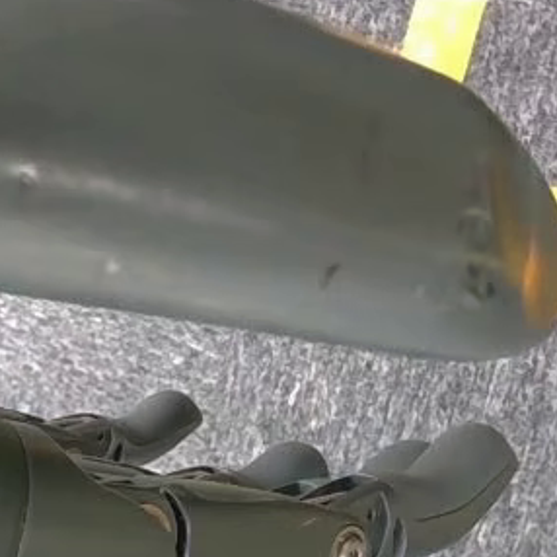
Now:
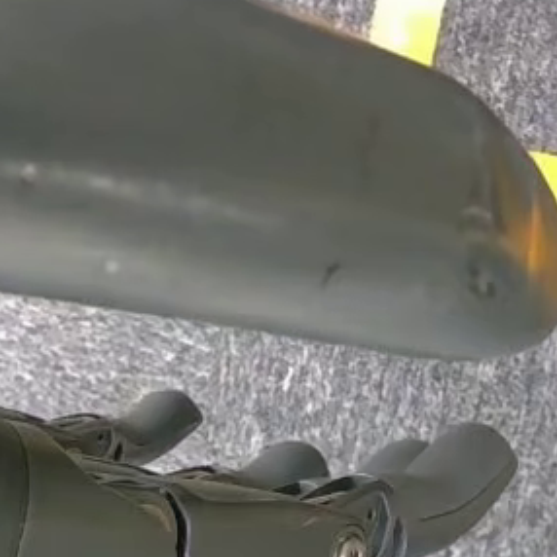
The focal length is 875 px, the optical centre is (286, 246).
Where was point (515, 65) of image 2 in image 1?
[545, 98]
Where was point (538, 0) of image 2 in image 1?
out of view
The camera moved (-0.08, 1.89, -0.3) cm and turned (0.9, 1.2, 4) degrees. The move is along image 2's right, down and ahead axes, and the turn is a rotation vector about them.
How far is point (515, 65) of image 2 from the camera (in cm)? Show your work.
Same point in image 1: (545, 98)
Lens distortion: small
Without the rotation = (545, 98) rotated by (-0.9, -1.2, -4) degrees = (514, 96)
Shift in y = 96 − 65 = 31 px
Pixels from centre = 96 − 246 = -150 px
Depth = (focal length × move down − pixels from centre × move ahead) / shift = (875 × 1.89 − (-150) × (-0.3)) / 31 = (1653.75 − 45) / 31 = 1608.75 / 31 = 51.9 cm
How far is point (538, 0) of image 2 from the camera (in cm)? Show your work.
Same point in image 1: out of view, so can't triangulate
Depth by eye ≈ 51.0 cm
